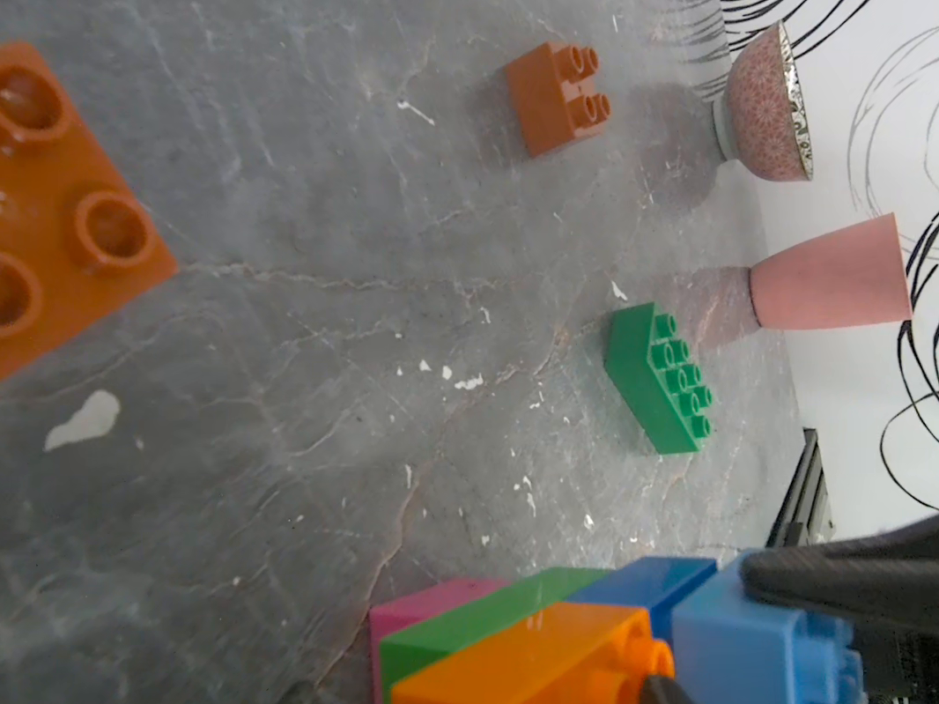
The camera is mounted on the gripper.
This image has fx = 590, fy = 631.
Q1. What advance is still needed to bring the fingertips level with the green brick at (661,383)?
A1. Something like 15.2 cm.

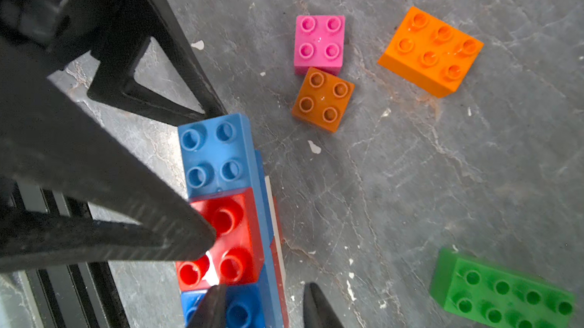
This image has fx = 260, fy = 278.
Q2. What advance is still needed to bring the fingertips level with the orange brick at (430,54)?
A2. Something like 10.4 cm.

